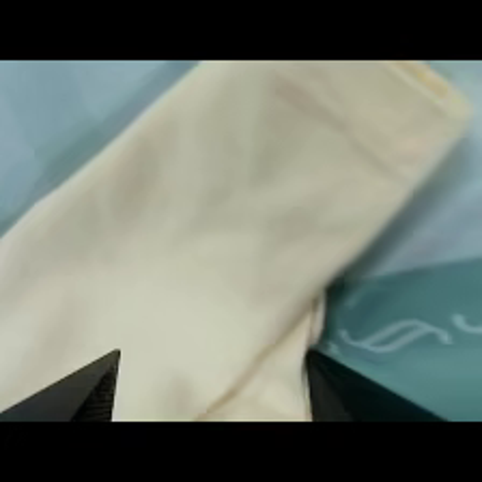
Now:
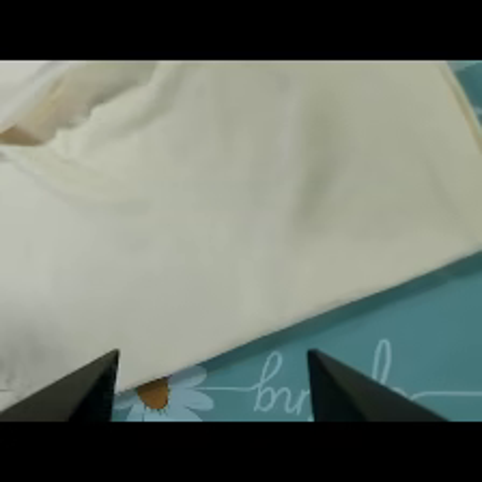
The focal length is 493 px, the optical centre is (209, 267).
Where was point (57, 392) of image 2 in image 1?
on the gripper
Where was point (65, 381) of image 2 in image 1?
on the gripper
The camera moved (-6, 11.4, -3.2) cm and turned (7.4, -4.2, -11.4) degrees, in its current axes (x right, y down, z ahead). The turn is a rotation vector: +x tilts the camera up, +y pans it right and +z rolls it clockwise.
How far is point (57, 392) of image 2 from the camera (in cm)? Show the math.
In image 1: it moves with the camera, so can't triangulate
Depth by eye ≈ 14.9 cm
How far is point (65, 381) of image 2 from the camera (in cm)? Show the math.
In image 1: it moves with the camera, so can't triangulate
Depth by eye ≈ 15.9 cm
